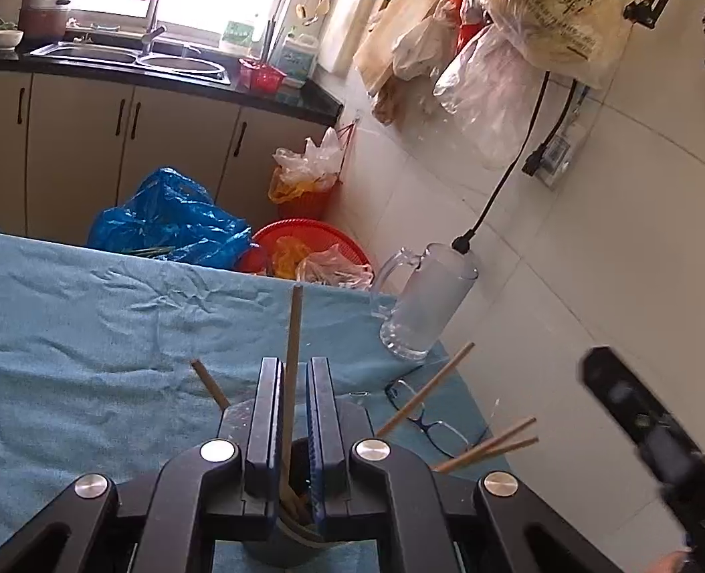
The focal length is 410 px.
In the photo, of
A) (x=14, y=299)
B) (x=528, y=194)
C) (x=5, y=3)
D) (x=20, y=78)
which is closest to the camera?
(x=14, y=299)

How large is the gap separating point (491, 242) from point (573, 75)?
338 millimetres

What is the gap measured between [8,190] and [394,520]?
1.63m

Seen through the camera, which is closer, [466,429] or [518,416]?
[466,429]

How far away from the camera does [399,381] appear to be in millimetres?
521

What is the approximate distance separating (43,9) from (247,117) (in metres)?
0.98

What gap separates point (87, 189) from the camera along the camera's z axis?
46.92 inches

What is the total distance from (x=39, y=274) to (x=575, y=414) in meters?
0.76

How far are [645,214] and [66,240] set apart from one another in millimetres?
1690

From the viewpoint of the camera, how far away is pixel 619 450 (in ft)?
1.51

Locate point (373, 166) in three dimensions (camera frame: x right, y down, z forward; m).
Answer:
(0.064, -0.336, 1.129)

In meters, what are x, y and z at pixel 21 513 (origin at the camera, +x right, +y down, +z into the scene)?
(-0.242, 0.183, 0.201)

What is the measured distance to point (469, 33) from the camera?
67.7cm

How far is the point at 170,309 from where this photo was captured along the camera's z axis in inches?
17.96

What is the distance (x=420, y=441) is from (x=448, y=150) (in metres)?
0.63

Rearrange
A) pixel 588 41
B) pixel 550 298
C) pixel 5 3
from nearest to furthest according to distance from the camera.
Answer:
1. pixel 588 41
2. pixel 550 298
3. pixel 5 3

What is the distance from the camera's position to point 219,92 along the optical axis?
3.865ft

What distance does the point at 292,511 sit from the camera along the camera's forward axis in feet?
0.78

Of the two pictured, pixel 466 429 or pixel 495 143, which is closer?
pixel 466 429

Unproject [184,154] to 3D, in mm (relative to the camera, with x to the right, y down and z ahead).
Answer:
(-561, -449, 1259)

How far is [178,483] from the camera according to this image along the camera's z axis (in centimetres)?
6.6

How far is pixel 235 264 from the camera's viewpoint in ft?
2.47

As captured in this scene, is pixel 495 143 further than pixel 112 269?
Yes
